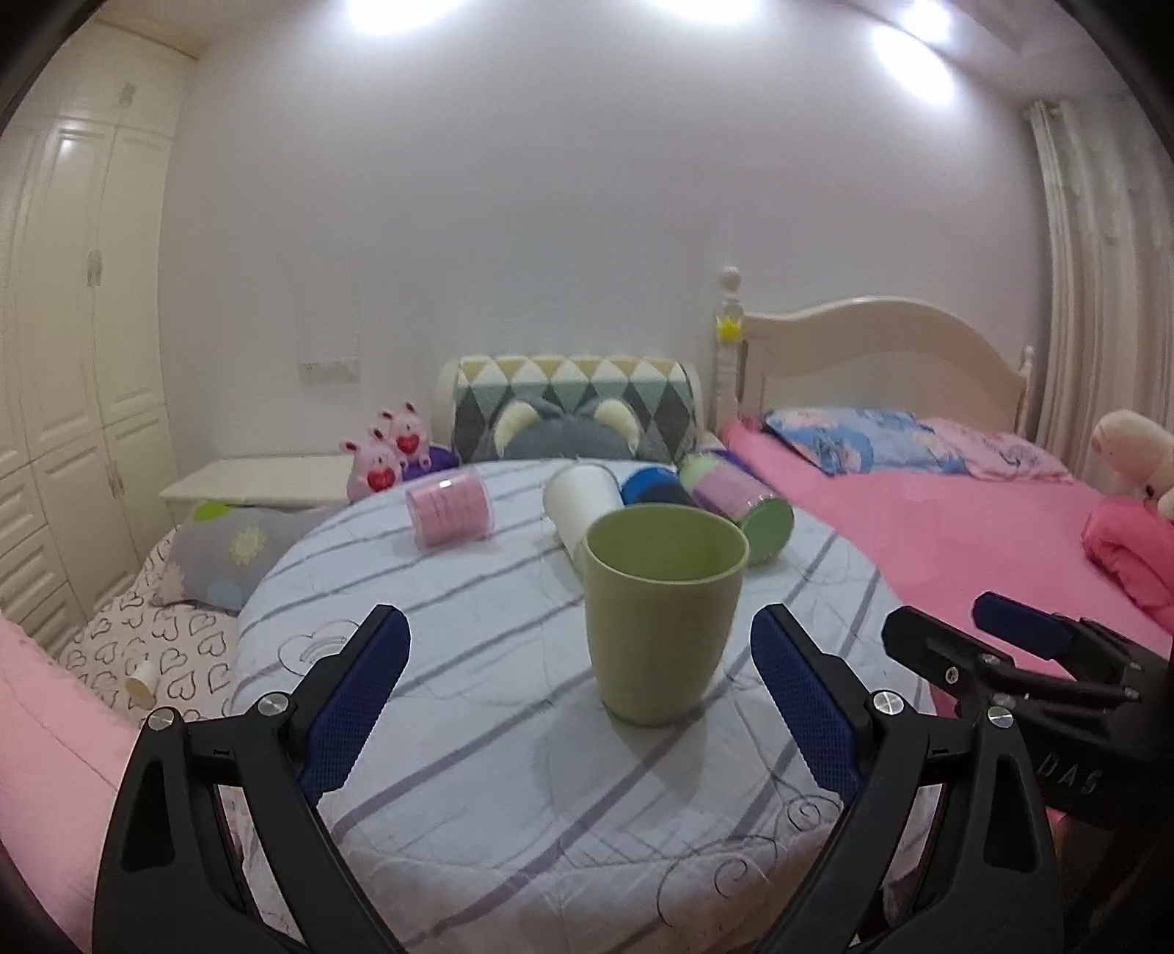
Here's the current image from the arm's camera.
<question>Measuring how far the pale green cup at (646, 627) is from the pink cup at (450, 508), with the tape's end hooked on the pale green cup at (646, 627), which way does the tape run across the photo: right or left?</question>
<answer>left</answer>
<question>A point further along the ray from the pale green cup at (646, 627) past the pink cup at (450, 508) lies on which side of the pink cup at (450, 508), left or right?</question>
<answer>left</answer>
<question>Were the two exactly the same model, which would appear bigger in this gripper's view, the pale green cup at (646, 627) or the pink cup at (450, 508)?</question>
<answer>the pale green cup</answer>
